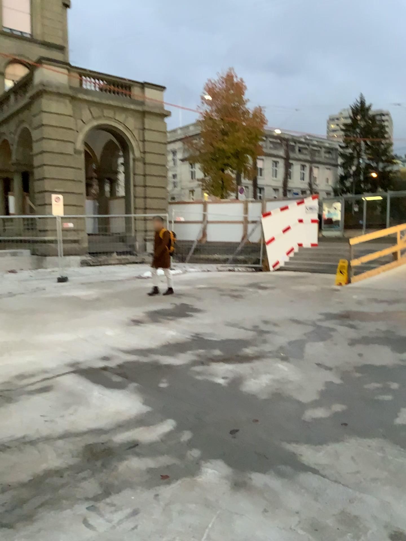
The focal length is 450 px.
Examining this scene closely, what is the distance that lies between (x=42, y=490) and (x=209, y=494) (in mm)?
976

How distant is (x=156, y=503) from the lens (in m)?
2.47

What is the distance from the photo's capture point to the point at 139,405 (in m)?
3.81

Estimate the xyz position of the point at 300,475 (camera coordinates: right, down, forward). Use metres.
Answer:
(0.58, 1.25, 2.67)

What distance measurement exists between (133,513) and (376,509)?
4.19 feet

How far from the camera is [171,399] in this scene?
393 cm

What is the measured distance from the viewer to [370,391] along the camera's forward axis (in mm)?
3990

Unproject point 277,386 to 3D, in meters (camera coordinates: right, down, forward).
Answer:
(0.69, 1.13, 4.17)

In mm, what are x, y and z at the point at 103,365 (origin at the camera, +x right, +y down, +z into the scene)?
(-1085, 1113, 4949)

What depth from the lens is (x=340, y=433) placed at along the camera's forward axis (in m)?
3.19

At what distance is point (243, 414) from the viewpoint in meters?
3.57

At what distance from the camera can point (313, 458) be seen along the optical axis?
112 inches

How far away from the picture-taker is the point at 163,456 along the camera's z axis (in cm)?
294

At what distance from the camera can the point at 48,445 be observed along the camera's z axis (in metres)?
3.14
